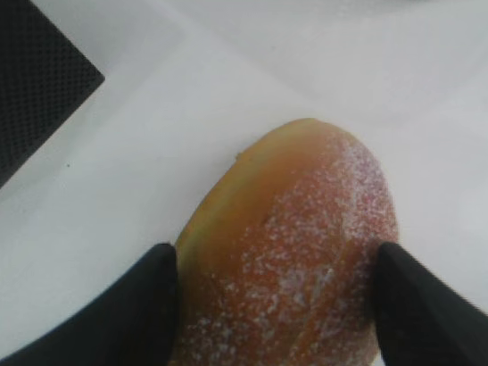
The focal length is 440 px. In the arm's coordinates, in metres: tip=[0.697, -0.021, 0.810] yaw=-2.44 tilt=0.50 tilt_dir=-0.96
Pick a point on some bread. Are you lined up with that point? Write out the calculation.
Bread: at (293, 245)
Where the gripper would land: (276, 276)
Gap right in the image ≈ 0.003 m
Gap up in the image ≈ 0.009 m
Image right, in the arm's axes = (cos(yaw), sin(yaw)) = (cos(-2.44), sin(-2.44)) = (-0.764, -0.645)
Image up, in the arm's axes = (-sin(yaw), cos(yaw)) = (0.645, -0.764)
Move = gap right × image right + gap up × image up = 0.003 × (-0.764, -0.645) + 0.009 × (0.645, -0.764) = (0.004, -0.009) m
Target = tip + move = (0.697, -0.021) + (0.004, -0.009) = (0.701, -0.030) m
Distance to move = √(0.004² + (-0.009)²) = 0.010 m
Lined up (within 0.02 m)? 0.010 < 0.02, so yes
